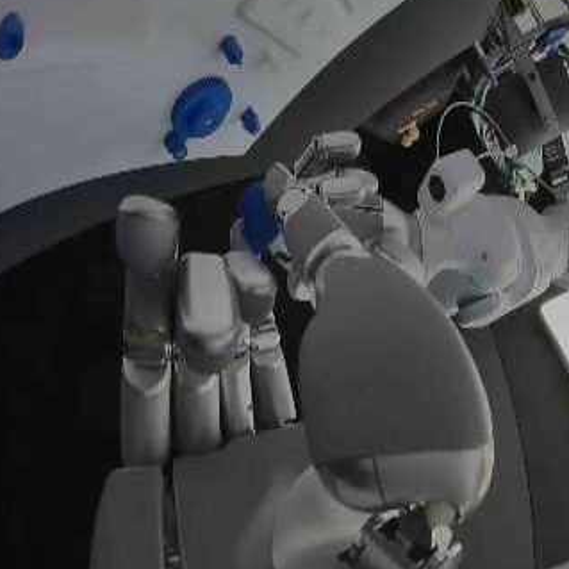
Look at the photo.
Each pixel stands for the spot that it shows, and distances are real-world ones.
The spot at x=166, y=147 and the spot at x=189, y=181 sit about 0.133 m from each other.
Measured from the camera, the spot at x=123, y=63 is 0.111 m away.
Relative to the camera, the spot at x=350, y=90 sits at a depth of 0.377 m.
The distance from the camera to the spot at x=166, y=147 is 0.212 m.
The difference in camera distance, the spot at x=316, y=113 minus the spot at x=189, y=181, is 0.060 m.
The camera sees the spot at x=152, y=45 at a depth of 0.114 m.
The spot at x=402, y=132 sits 1.708 m from the camera.
